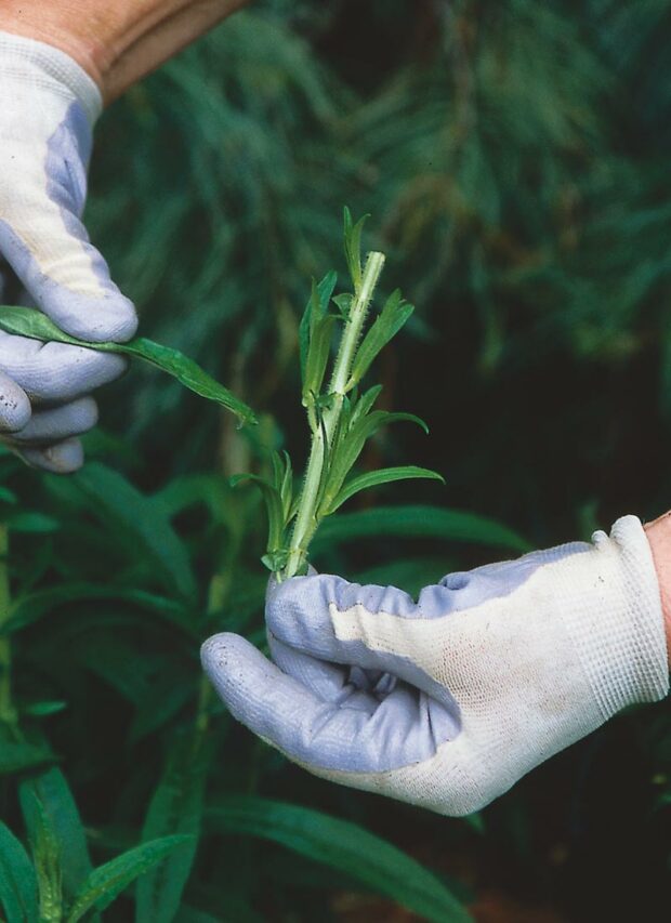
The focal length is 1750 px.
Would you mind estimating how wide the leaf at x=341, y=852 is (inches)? About 0.8 inches.
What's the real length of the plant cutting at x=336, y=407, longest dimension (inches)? About 4.9 inches.
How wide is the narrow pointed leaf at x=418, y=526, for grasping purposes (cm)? About 1.4 centimeters.
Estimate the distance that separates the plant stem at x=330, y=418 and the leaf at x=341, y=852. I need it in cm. About 18.9 centimeters.
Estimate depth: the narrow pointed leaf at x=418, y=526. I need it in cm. About 76.9 centimeters.
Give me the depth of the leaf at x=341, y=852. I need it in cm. About 68.7 centimeters.
